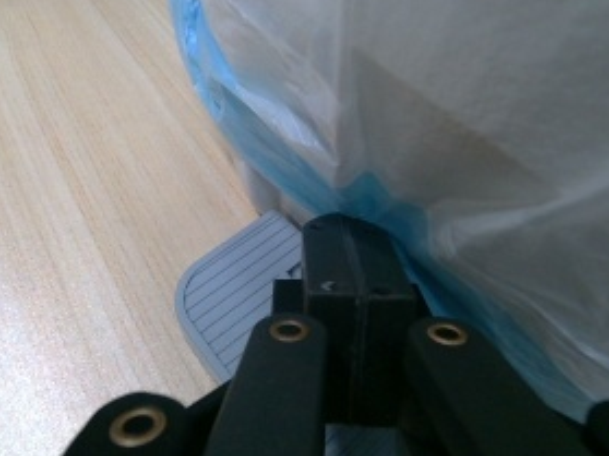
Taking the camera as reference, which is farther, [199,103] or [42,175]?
[199,103]

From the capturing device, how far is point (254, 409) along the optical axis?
0.178 ft

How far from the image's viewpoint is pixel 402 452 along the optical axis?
0.249ft

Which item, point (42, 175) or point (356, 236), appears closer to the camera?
point (356, 236)

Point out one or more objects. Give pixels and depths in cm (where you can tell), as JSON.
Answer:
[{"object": "grey ribbed pedal", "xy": [228, 286], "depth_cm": 11.4}, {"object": "translucent bag", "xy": [540, 123]}]

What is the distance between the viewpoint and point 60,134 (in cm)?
14.5

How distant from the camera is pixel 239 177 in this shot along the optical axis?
0.142m

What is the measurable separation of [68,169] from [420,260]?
107 mm

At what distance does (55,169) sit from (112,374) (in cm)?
6.7

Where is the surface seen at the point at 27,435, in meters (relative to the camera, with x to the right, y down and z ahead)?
(-0.059, 0.044, 0.099)

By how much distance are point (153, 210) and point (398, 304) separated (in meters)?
0.084

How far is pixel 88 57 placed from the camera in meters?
0.166

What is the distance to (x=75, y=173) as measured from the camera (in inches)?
5.43

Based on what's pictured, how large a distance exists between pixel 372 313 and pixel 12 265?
3.83 inches

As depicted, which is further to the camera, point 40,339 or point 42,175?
point 42,175

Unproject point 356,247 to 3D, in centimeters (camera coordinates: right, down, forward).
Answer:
(0.9, 0.4, 8.6)

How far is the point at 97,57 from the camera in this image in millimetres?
167

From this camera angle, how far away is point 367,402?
0.078 meters
